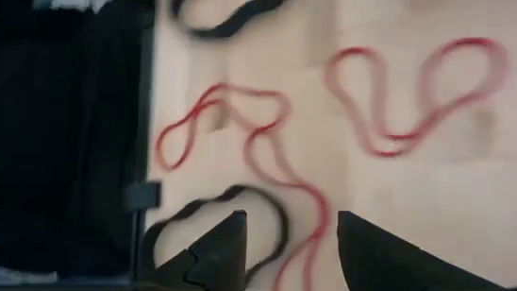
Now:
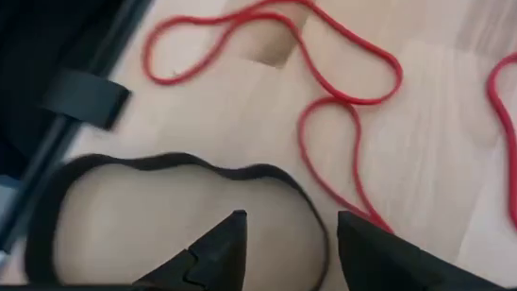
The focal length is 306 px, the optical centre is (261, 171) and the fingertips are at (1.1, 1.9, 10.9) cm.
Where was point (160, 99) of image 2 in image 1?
[177, 176]
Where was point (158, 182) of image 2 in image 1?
[193, 222]
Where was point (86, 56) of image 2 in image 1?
[131, 173]
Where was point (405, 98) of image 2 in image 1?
[293, 111]
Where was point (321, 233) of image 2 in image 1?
[277, 210]
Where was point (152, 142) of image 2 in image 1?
[181, 201]
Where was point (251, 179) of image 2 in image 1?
[233, 197]
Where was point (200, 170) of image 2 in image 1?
[209, 205]
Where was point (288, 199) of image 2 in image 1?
[254, 198]
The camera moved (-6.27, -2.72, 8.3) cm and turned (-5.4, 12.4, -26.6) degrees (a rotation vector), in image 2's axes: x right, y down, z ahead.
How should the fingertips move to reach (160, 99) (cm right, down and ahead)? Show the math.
In image 1: (177, 176)
Lens distortion: small
Without the rotation = (177, 176) rotated by (5.4, -12.4, 26.6) degrees = (116, 89)
Shift in x = 116 - 160 = -44 px
Pixels from centre = 116 - 261 = -145 px
Depth = (focal length * move right - pixels from centre * move ahead) / shift = (306 * (-6.27) - (-145) * 8.3) / (-44) = (-1918.62 - (-1203.5)) / (-44) = -715.12 / (-44) = 16.3 cm
Right of the camera = (x - centre x) * depth / focal length = (160 - 261) * 16.3 / 306 = -5.4 cm
Down from the camera = (y - centre y) * depth / focal length = (99 - 171) * 16.3 / 306 = -3.8 cm
From the fingertips = (right, down, depth) - fingertips = (-5.4, -3.8, 16.3) - (1.1, 1.9, 10.9) = (-6.5, -5.7, 5.4) cm
Would closing now pinch that exact spot? no
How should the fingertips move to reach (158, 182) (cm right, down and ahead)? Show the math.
In image 1: (193, 222)
Lens distortion: small
Without the rotation = (193, 222) rotated by (5.4, -12.4, 26.6) degrees = (111, 142)
Shift in x = 111 - 158 = -47 px
Pixels from centre = 111 - 261 = -150 px
Depth = (focal length * move right - pixels from centre * move ahead) / shift = (306 * (-6.27) - (-150) * 8.3) / (-47) = (-1918.62 - (-1245)) / (-47) = -673.62 / (-47) = 14.3 cm
Right of the camera = (x - centre x) * depth / focal length = (158 - 261) * 14.3 / 306 = -4.8 cm
Down from the camera = (y - centre y) * depth / focal length = (182 - 171) * 14.3 / 306 = 0.5 cm
From the fingertips = (right, down, depth) - fingertips = (-4.8, 0.5, 14.3) - (1.1, 1.9, 10.9) = (-5.9, -1.4, 3.4) cm
Would closing now pinch that exact spot? no
